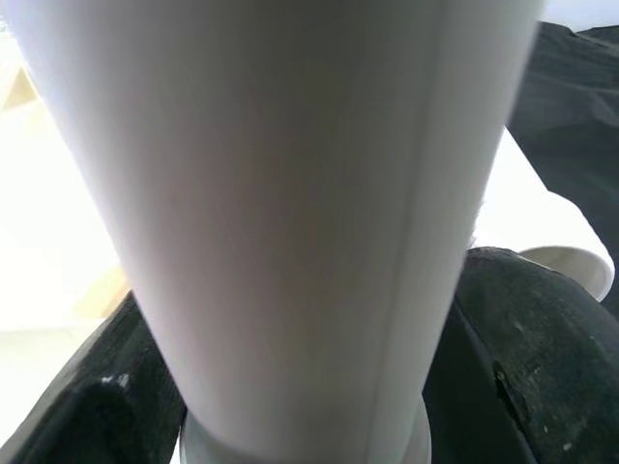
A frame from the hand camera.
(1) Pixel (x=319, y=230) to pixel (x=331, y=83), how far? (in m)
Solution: 0.017 metres.
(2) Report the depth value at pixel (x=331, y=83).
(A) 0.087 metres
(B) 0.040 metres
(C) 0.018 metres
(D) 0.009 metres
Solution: (B)
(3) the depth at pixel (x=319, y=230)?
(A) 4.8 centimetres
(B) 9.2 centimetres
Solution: (A)
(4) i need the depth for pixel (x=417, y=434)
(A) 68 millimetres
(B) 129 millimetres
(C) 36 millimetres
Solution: (A)
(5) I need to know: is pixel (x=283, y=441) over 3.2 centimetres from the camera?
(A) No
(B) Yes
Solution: (B)
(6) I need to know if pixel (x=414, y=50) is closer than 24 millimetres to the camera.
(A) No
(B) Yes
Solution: (A)
